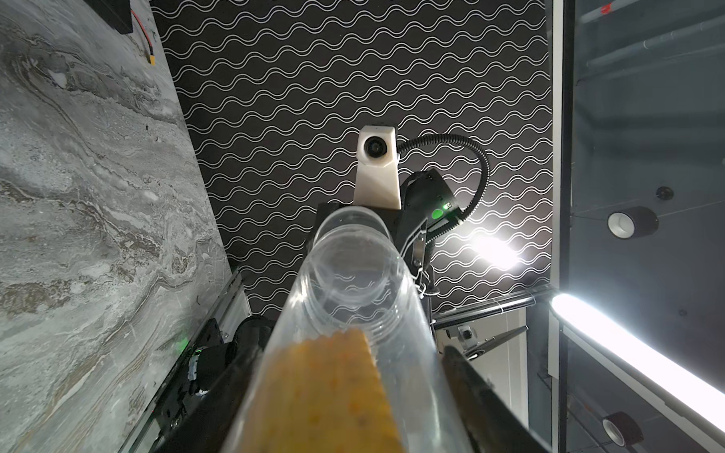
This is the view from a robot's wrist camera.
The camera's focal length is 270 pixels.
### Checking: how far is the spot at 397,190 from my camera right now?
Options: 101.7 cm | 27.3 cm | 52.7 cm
27.3 cm

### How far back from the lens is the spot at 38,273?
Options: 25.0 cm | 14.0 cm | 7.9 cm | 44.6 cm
25.0 cm

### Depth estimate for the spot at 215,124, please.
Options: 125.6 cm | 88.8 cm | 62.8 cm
62.8 cm

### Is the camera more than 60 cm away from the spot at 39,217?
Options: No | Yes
No

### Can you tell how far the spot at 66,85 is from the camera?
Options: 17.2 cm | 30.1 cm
30.1 cm

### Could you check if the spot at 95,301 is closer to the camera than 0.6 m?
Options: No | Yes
Yes

